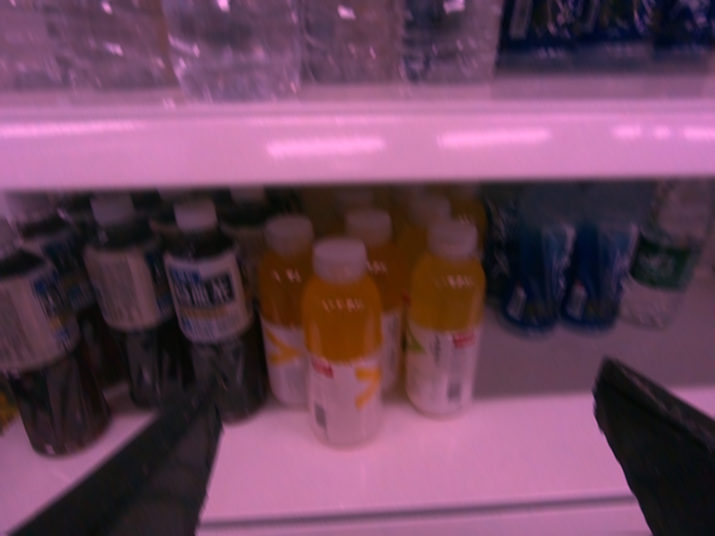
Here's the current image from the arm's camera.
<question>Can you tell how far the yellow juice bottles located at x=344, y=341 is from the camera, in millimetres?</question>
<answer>338</answer>
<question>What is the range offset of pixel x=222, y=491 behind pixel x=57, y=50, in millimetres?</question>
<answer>96</answer>
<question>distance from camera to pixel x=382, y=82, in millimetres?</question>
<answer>285</answer>
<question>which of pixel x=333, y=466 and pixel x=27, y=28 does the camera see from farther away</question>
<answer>pixel x=333, y=466</answer>
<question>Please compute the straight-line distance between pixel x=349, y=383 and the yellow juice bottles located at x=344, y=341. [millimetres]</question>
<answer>38</answer>
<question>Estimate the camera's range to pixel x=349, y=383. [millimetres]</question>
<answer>351</answer>
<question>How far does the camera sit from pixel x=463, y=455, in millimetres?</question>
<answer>391</answer>
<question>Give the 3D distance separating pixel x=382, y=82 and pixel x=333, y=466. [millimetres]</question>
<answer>303</answer>
